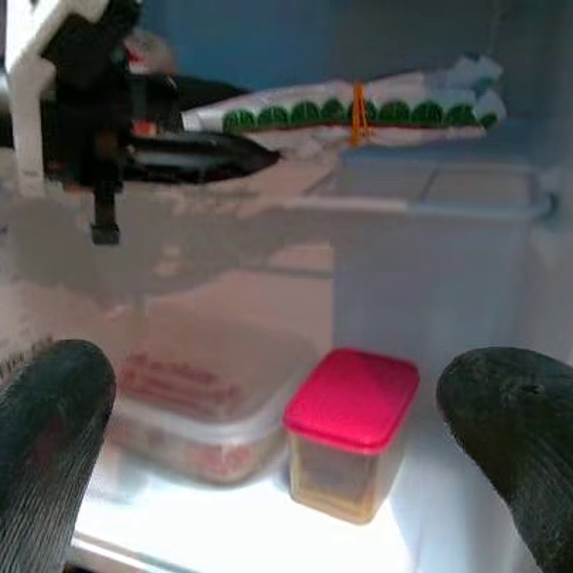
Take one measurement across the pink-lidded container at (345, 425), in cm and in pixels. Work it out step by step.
Physical size: about 10.1 cm
Edge pixels: (326, 511), (362, 351)
Size in the image = sqrt((362 - 326)^2 + (511 - 351)^2) = 164 px
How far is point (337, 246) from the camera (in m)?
0.391
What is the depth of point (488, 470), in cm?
9.1
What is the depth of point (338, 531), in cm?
32.7
